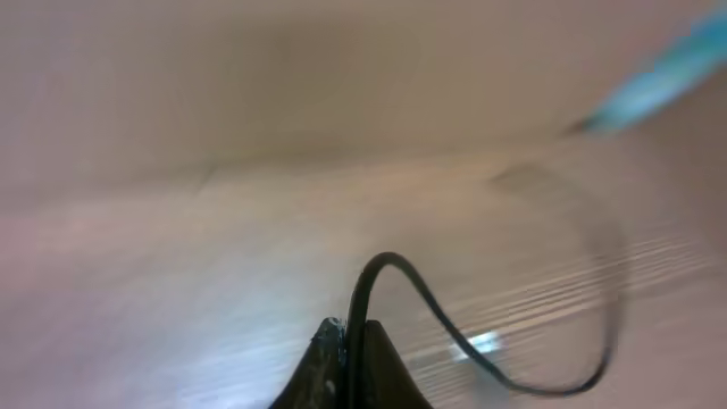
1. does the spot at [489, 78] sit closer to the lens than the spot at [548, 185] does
yes
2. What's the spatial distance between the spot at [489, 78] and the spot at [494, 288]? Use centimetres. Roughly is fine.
15 centimeters
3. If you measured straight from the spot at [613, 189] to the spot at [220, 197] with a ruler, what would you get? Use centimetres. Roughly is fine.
33 centimeters
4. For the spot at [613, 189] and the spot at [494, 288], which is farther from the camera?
the spot at [613, 189]
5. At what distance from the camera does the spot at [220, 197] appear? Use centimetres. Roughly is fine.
27 centimeters
